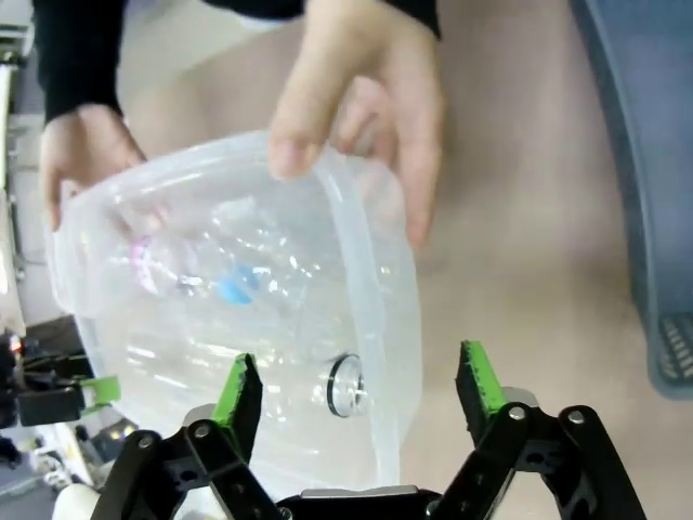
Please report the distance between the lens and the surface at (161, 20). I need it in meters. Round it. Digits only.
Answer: 1.53
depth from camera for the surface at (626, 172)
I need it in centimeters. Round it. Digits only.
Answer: 24
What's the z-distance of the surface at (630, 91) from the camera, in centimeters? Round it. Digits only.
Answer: 22
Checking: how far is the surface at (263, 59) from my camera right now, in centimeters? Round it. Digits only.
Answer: 39
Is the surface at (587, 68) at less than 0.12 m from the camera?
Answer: No.
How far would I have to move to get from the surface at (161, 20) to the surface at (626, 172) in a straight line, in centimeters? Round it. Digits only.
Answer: 208
